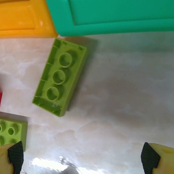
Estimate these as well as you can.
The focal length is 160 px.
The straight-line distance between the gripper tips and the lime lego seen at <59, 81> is 0.070 meters.
